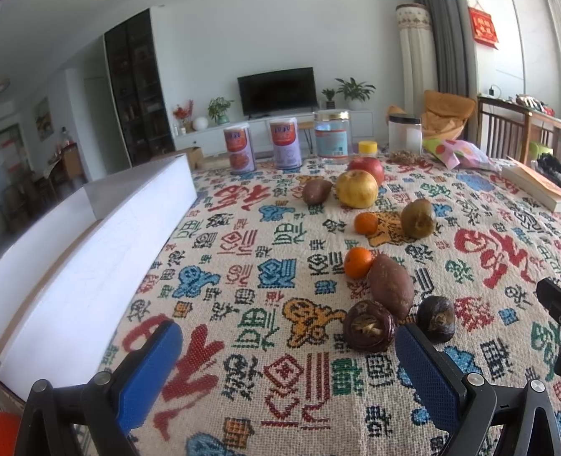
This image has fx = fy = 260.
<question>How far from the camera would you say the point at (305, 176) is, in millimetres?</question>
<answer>536 mm</answer>
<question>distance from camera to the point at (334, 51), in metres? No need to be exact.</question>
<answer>2.35 m</answer>
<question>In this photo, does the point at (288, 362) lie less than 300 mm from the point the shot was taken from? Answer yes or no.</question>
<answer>yes</answer>
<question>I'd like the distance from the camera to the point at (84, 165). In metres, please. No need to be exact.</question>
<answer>3.26 m</answer>
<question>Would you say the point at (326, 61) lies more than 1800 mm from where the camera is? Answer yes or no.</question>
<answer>yes</answer>
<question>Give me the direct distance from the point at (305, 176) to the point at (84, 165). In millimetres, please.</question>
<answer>4377 mm</answer>
